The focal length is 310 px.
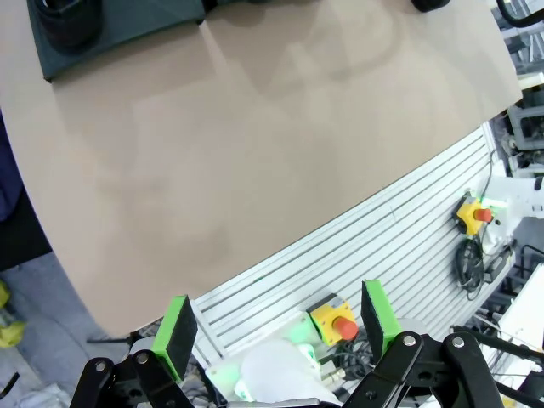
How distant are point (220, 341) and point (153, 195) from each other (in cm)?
33.8

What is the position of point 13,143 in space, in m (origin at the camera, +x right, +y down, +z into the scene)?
(-0.356, -0.090, 0.302)

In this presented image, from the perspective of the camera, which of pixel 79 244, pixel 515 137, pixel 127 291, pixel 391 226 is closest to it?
pixel 79 244

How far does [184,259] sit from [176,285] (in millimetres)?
38

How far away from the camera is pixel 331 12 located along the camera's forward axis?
450 millimetres

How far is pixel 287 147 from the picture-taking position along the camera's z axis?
440 millimetres

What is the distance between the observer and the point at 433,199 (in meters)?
0.731

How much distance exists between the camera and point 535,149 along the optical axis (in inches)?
80.51

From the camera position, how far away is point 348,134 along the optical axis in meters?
0.473

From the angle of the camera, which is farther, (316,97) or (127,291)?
(316,97)

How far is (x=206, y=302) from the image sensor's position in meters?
0.554

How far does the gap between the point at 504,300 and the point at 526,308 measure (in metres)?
1.423

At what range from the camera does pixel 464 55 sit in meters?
0.579

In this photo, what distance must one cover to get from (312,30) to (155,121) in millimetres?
288

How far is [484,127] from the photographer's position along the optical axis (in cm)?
80.3

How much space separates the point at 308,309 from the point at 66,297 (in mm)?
1152

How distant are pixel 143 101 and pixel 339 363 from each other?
0.651 metres

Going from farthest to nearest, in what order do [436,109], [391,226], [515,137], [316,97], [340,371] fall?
[515,137] > [391,226] > [340,371] > [436,109] > [316,97]

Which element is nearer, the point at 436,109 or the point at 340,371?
the point at 436,109

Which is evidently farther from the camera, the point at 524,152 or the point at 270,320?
the point at 524,152

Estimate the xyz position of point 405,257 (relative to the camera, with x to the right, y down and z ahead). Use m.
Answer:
(0.321, 0.118, 0.708)

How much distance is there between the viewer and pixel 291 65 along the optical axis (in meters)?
0.433

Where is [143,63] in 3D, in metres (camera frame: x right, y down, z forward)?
(-0.179, -0.199, 0.360)
